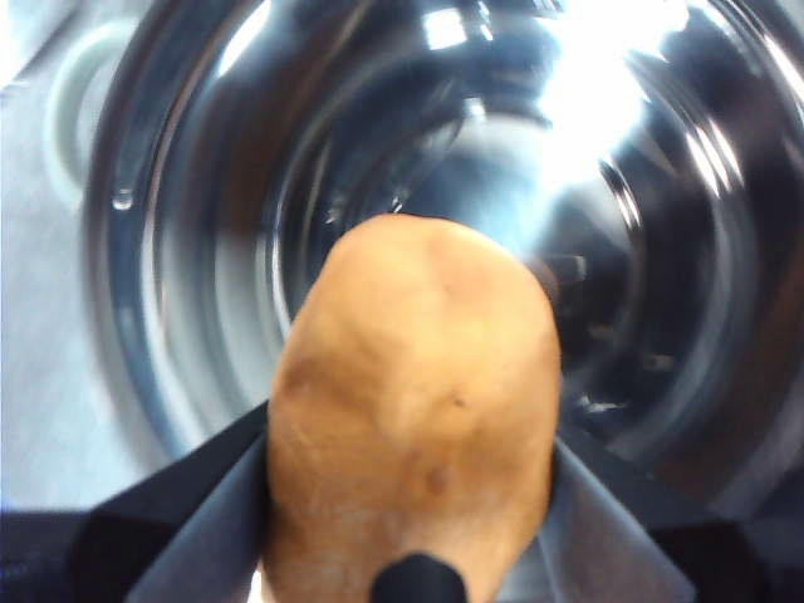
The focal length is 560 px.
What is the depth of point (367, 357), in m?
0.086
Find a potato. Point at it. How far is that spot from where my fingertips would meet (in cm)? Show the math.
Where the fingertips would meet: at (411, 409), depth: about 13.4 cm
Potato: at (415, 415), depth: about 8.4 cm
Forward = object depth - fingertip depth = 8.4 - 13.4 = -5.0 cm
Right of the fingertips: about 0.1 cm
Down from the fingertips: about -0.9 cm
Total distance = sqrt(forward^2 + right^2 + down^2) = sqrt((-5.0)^2 + 0.1^2 + (-0.9)^2) = 5.1 cm
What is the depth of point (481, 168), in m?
0.251
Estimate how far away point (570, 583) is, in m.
0.103
